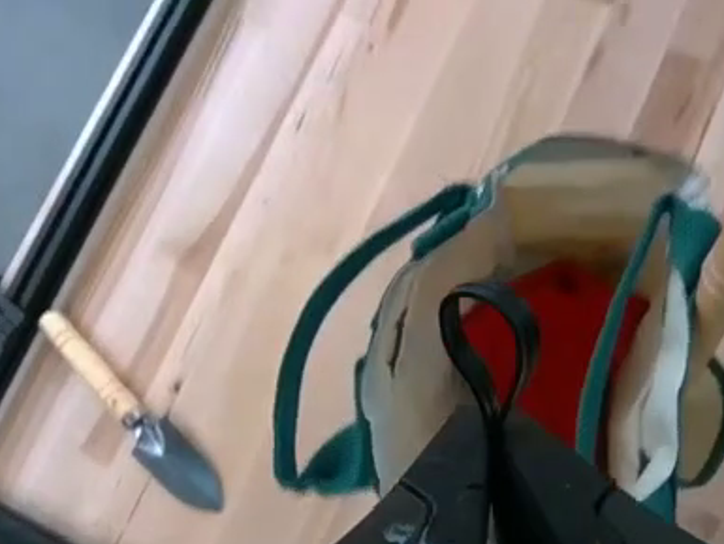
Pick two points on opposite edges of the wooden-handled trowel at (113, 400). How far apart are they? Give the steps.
Real size ≈ 17.2 cm
Opposite edges: (40, 327), (221, 508)
Size in pixels = √((221 - 40)² + (508 - 327)²) = 256 px
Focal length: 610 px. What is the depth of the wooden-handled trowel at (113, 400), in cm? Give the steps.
Distance = focal length × real size / size in pixels = 610 × 17.2 / 256 = 41.0 cm
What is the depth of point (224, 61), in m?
0.437
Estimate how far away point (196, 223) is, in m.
0.418
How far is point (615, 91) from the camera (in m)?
0.401
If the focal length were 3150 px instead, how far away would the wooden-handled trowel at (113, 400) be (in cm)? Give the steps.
Distance = focal length × real size / size in pixels = 3150 × 17.2 / 256 = 211.6 cm
